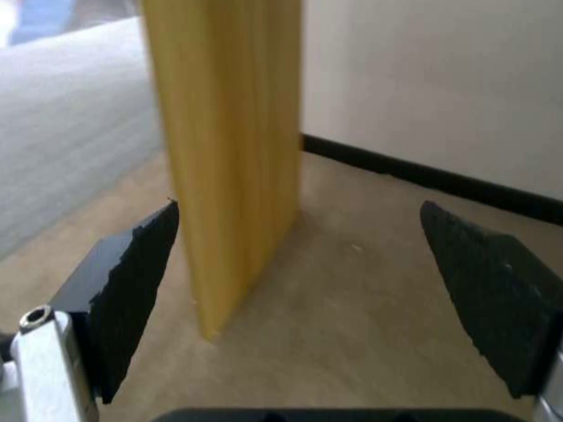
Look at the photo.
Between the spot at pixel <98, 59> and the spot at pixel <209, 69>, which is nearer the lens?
The spot at pixel <209, 69>.
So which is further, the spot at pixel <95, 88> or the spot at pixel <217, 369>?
The spot at pixel <95, 88>.
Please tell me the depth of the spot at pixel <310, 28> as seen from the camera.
About 0.90 m.
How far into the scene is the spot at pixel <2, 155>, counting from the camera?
About 1.07 m.
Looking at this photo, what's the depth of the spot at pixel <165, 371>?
About 0.51 m.
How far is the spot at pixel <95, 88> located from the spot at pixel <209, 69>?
About 1.53 m.
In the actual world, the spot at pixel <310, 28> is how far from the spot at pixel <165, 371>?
About 0.80 m.
